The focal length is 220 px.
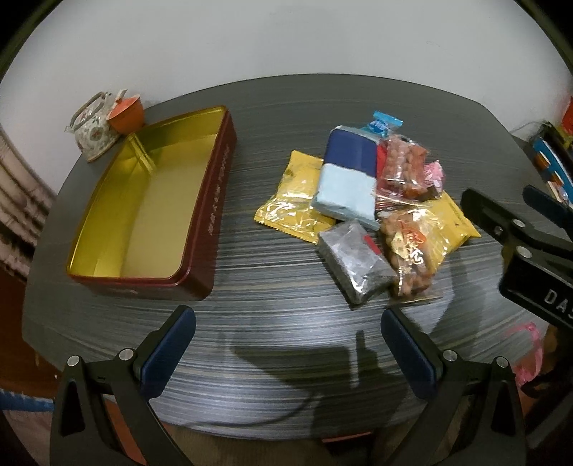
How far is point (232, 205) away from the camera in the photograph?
225 millimetres

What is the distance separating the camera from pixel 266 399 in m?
0.139

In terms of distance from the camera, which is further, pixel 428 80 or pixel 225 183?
pixel 428 80

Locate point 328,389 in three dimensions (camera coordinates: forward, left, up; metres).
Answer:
(0.139, -0.031, -0.112)

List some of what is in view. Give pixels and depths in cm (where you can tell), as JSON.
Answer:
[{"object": "grey packet", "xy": [354, 261], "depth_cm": 15.8}, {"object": "patterned teapot", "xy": [93, 129]}, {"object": "orange cup", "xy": [125, 113], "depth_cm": 29.1}, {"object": "blue-and-pale-blue pack", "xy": [347, 179], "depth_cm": 18.7}, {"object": "open dark red toffee tin", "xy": [201, 229], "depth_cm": 16.6}]

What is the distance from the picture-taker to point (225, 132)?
22.5 centimetres

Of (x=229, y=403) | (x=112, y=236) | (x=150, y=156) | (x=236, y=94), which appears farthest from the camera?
(x=236, y=94)

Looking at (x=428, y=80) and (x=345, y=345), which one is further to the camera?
(x=428, y=80)

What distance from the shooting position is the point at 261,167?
247 mm

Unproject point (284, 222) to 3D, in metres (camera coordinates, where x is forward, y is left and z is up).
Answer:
(0.204, 0.002, 0.019)

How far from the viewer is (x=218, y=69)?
36.5cm

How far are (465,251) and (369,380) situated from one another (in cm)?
16.4

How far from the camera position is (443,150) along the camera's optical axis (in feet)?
0.830

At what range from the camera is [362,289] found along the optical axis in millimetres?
147

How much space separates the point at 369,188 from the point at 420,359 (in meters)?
0.155

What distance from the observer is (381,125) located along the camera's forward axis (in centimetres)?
24.0

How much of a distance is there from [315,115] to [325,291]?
0.866ft

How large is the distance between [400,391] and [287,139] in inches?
12.06
